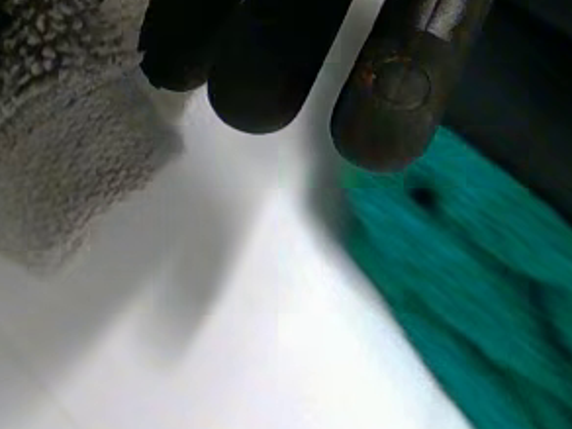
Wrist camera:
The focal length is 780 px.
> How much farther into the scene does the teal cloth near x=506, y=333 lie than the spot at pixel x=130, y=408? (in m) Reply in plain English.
The depth of the teal cloth near x=506, y=333 minus the depth of the spot at pixel x=130, y=408 comes out to 0.052 meters.
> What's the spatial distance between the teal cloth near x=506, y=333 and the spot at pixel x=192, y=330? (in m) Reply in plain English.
The distance of the teal cloth near x=506, y=333 from the spot at pixel x=192, y=330 is about 0.081 meters.
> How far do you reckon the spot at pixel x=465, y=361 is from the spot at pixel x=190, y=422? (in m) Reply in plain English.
The segment joining the spot at pixel x=465, y=361 and the spot at pixel x=190, y=422 has a length of 0.083 meters.
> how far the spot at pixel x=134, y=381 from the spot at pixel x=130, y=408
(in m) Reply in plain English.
The estimated distance from the spot at pixel x=130, y=408 to the spot at pixel x=134, y=381 is 0.005 meters.
